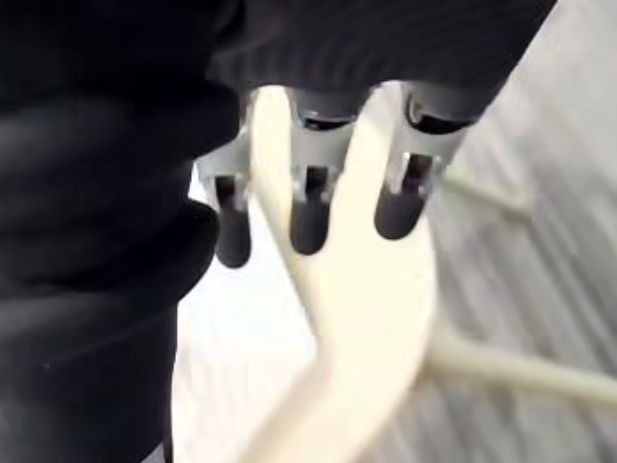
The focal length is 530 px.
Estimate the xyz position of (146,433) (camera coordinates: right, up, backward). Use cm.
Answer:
(-1.9, -2.4, -6.1)

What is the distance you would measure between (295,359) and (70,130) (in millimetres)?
385

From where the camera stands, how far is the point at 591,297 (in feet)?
2.19

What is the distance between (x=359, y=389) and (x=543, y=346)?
43.7 centimetres

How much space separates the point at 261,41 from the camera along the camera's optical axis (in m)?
0.07

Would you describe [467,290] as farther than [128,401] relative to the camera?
Yes

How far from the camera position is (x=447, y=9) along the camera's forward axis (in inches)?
3.06

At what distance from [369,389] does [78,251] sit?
12.84 inches

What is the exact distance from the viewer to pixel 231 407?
1.159 ft

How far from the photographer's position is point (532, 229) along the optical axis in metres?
0.76

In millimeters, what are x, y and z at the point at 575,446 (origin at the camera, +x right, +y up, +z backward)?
(325, -260, -630)

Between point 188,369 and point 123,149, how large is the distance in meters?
0.34

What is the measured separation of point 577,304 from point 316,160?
0.64m

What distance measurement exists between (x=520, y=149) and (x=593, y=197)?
13.8 centimetres

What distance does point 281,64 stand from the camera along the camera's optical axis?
0.08 meters

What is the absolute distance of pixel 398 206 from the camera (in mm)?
160

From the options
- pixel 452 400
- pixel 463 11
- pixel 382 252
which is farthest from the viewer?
pixel 452 400

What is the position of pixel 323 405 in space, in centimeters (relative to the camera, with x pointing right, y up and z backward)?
(1.2, -13.0, -38.8)

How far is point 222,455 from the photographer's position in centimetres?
38.0

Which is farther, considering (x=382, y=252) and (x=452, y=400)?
(x=452, y=400)

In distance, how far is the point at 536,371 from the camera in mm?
421

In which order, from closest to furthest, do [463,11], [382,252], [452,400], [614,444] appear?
[463,11] → [382,252] → [614,444] → [452,400]

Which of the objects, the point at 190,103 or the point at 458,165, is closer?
the point at 190,103
